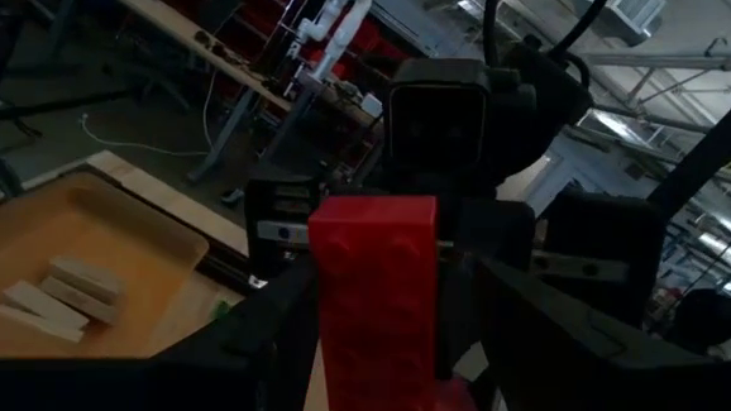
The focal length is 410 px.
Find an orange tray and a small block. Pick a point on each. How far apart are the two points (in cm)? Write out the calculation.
Orange tray: pixel (79, 220), depth ≈ 53.1 cm
Small block: pixel (57, 288), depth ≈ 40.8 cm
Difference across the image ≈ 9.1 cm
Depth difference = 53.1 − 40.8 = 12.3 cm
Straight-line distance = √(difference across the image² + depth difference²) = √(9.1² + 12.3²) = 15.3 cm
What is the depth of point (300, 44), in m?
2.467
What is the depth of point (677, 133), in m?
4.539
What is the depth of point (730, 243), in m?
4.138
